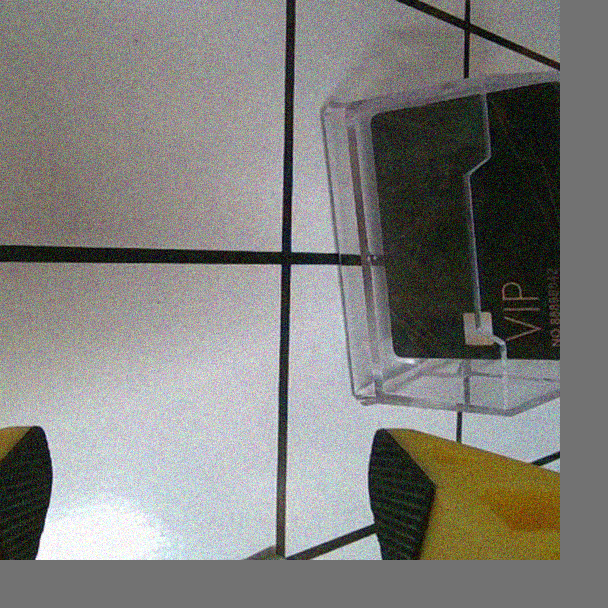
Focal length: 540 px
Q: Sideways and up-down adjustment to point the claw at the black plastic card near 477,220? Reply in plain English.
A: To line the gripper up with the black plastic card near 477,220, it should move 84mm to the right and 8mm up.
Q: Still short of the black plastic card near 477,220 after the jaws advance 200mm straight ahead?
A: no
